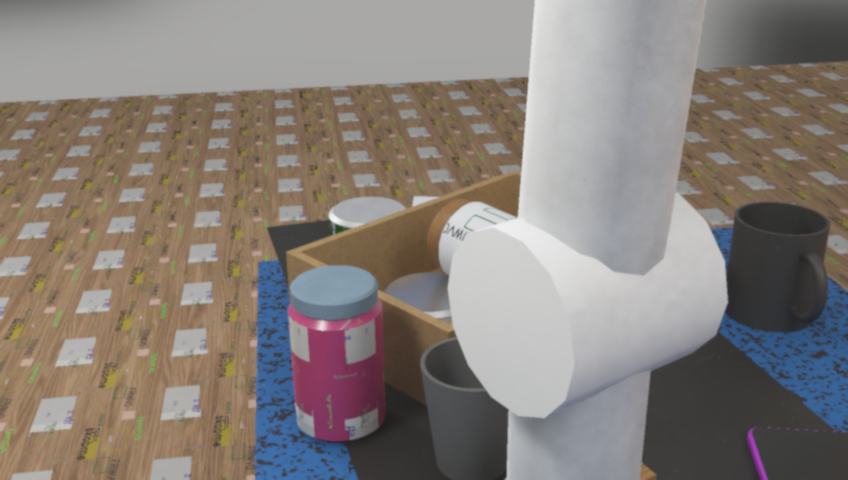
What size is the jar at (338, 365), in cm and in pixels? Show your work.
Real span ≈ 12.6 cm
Endpoints: (331, 266), (345, 441)
Span in the image = sqrt((345 - 331)^2 + (441 - 266)^2) = 176 px
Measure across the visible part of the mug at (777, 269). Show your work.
Real span ≈ 12.1 cm
Endpoints: (774, 331), (781, 202)
Span in the image = sqrt((781 - 774)^2 + (331 - 202)^2) = 129 px
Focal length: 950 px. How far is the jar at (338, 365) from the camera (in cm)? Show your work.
Depth = focal length * real span / span in the image = 950 * 12.6 / 176 = 68.0 cm
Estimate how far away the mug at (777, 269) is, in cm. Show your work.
Depth = focal length * real span / span in the image = 950 * 12.1 / 129 = 89.1 cm
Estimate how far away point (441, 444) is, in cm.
64.5
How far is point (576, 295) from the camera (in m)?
0.429
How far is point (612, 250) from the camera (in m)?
0.438
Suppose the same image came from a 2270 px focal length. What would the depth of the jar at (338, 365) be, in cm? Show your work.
Depth = focal length * real span / span in the image = 2270 * 12.6 / 176 = 162.5 cm
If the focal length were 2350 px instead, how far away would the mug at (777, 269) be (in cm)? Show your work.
Depth = focal length * real span / span in the image = 2350 * 12.1 / 129 = 220.4 cm
